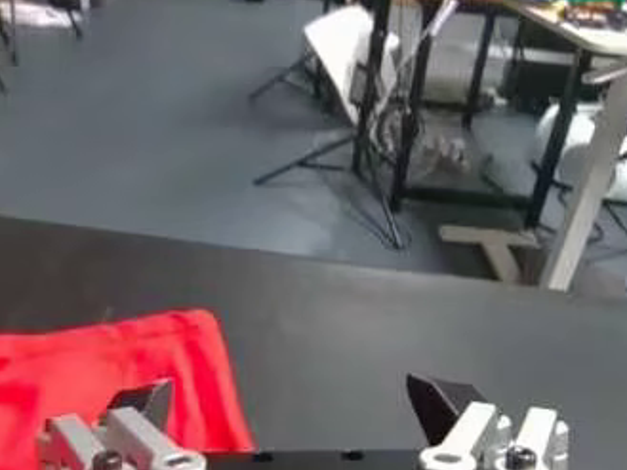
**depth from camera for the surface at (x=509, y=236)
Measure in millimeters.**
The surface at (x=509, y=236) sits about 2165 mm away.

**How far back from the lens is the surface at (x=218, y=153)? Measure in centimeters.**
Roughly 259.5 cm from the viewpoint.

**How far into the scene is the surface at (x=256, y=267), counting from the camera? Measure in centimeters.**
I'd say 42.7 cm.

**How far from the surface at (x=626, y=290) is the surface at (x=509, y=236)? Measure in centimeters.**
They're about 38.1 cm apart.

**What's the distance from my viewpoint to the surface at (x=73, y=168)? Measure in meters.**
It's about 2.361 m away.

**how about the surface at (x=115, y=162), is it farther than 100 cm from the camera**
Yes

